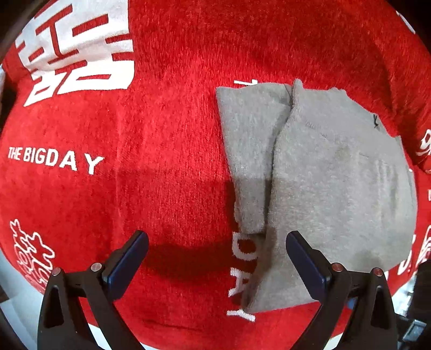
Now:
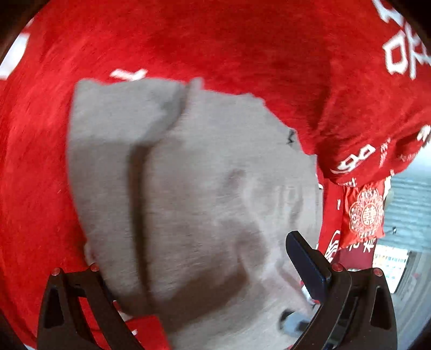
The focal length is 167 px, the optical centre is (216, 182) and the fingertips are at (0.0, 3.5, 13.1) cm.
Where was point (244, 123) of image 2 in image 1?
[338, 111]
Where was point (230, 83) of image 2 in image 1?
[319, 81]
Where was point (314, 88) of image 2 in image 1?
[376, 71]
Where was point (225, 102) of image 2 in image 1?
[321, 96]
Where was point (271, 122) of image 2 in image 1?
[358, 109]
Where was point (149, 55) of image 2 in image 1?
[255, 68]
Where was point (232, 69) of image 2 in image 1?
[316, 70]
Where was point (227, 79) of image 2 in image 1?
[315, 78]
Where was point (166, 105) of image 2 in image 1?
[283, 100]
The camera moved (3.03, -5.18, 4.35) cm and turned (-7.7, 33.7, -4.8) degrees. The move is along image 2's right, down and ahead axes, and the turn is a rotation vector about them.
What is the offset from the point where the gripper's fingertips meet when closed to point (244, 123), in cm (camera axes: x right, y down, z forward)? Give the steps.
In image 1: (338, 111)
Lens distortion: too large to triangulate
Depth by eye ≈ 19.8 cm
Right of the camera ≈ 3.5 cm
Down from the camera ≈ -7.5 cm
Offset = (right, down, depth) - fingertips = (3.5, -7.5, 19.8) - (0.0, 3.5, 13.1) = (3.5, -11.0, 6.7) cm
Is that point where the fingertips would close? no
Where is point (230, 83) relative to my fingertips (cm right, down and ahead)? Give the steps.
In image 1: (319, 81)
Lens distortion: too large to triangulate
Depth by eye ≈ 17.9 cm
Right of the camera ≈ 1.7 cm
Down from the camera ≈ -12.3 cm
Offset = (right, down, depth) - fingertips = (1.7, -12.3, 17.9) - (0.0, 3.5, 13.1) = (1.7, -15.8, 4.8) cm
Is that point where the fingertips would close? no
